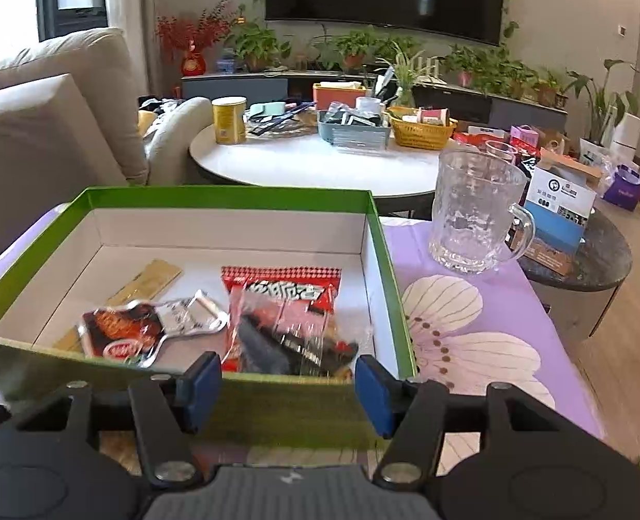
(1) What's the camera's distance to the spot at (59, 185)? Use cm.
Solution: 58
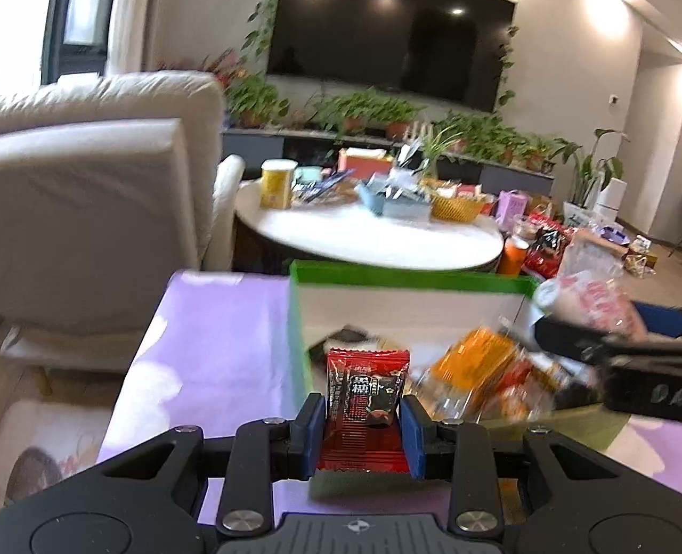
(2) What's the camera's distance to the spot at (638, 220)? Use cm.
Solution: 354
